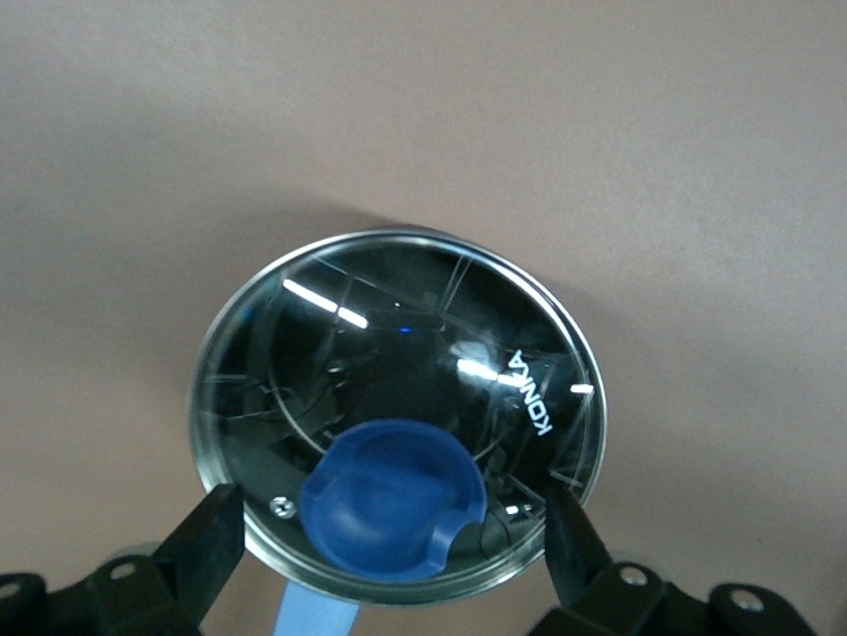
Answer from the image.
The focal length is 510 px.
| the lid at (404, 323) physical width | 0.17 m |
| distance camera to the lid at (404, 323) | 0.23 m |
